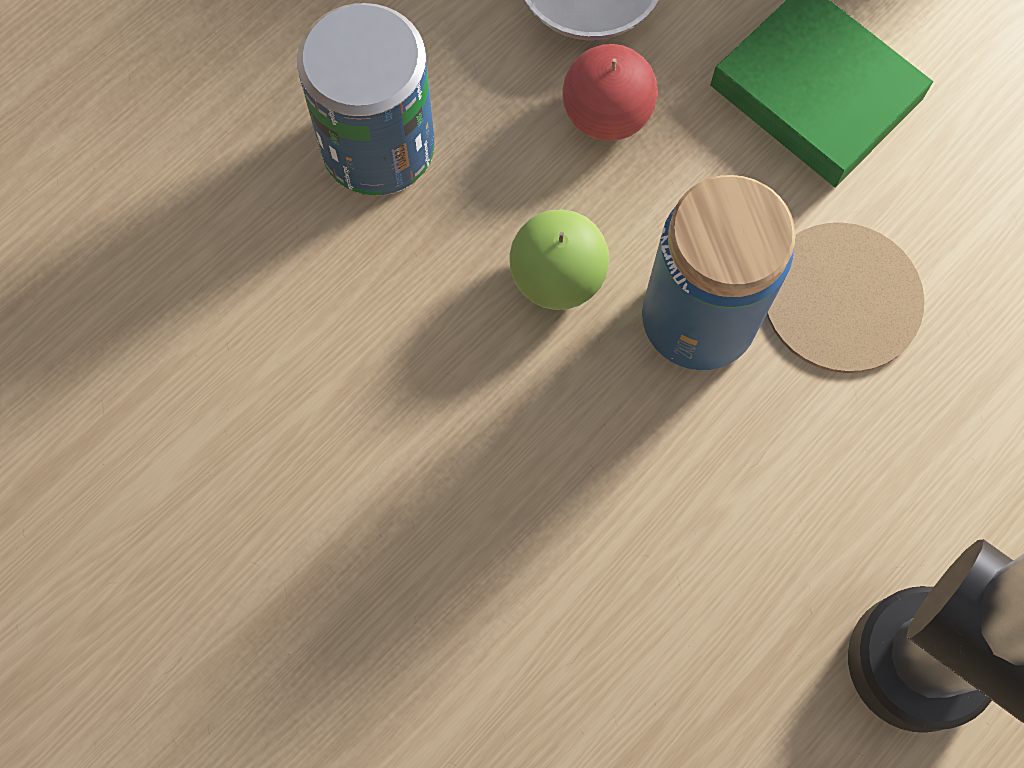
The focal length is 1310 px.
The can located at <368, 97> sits 74.1 centimetres from the camera.
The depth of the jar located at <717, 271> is 68.6 centimetres.
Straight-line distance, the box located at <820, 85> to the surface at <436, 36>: 25.6 centimetres.
